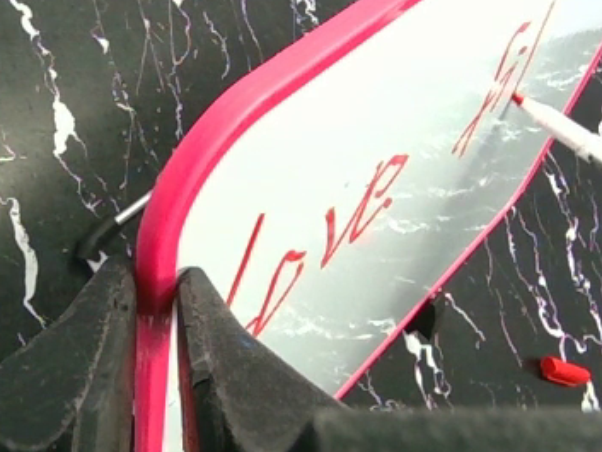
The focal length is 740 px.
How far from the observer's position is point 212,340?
0.100 meters

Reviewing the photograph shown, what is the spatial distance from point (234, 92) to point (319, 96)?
0.084 feet

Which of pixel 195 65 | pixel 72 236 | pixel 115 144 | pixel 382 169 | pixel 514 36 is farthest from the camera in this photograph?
pixel 195 65

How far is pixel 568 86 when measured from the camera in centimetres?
37.3

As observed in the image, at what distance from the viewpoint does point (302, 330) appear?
0.249m

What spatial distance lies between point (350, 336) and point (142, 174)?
136mm

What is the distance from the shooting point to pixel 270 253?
0.178m

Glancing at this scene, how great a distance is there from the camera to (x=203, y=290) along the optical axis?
124 millimetres

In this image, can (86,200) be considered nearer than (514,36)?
No

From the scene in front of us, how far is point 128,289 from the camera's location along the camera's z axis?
0.124 m

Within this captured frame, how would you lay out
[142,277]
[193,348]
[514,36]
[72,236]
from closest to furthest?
[193,348] < [142,277] < [514,36] < [72,236]

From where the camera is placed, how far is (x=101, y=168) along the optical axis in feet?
1.183

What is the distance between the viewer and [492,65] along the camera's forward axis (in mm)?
249

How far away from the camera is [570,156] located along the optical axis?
62.1 centimetres

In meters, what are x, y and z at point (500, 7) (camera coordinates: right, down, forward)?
(0.055, -0.061, 0.216)

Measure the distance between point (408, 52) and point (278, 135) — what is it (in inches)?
1.95

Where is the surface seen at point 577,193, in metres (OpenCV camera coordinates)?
(0.209, -0.026, 0.616)

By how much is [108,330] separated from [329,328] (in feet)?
0.605

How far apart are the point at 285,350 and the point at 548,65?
0.541ft

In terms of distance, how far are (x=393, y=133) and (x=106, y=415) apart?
0.145 metres

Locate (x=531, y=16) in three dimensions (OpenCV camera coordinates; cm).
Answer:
(7.3, -6.8, 25.1)

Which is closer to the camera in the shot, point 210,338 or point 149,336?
point 210,338

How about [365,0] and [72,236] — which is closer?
[365,0]
